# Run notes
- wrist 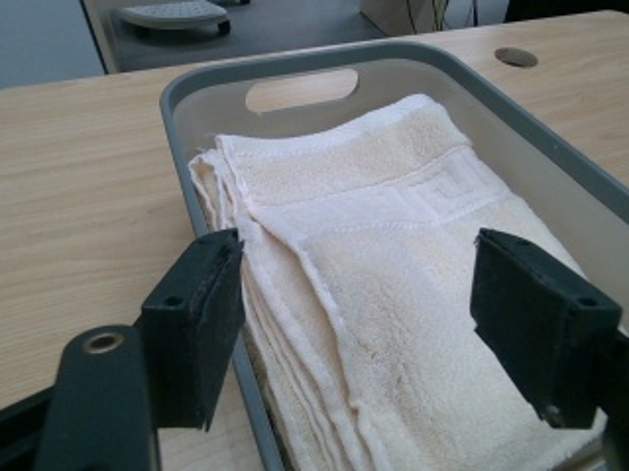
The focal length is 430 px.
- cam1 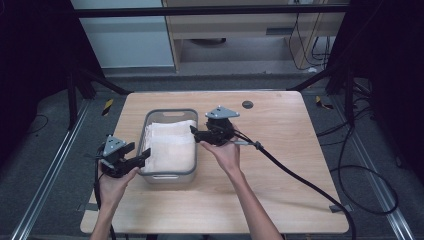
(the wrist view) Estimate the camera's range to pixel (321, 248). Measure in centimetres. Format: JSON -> {"value_cm": 18.7}
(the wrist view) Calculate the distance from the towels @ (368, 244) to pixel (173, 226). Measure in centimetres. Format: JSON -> {"value_cm": 15.4}
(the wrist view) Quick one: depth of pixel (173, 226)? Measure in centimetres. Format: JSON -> {"value_cm": 29.1}
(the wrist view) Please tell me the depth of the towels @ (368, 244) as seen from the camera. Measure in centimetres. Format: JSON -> {"value_cm": 19.7}
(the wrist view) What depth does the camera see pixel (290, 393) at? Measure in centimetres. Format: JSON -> {"value_cm": 15.6}
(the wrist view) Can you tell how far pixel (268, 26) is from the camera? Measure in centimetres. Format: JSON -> {"value_cm": 184.4}
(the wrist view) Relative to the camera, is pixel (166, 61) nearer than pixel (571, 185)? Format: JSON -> {"value": false}
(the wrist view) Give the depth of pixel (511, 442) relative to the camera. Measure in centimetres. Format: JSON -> {"value_cm": 14.8}
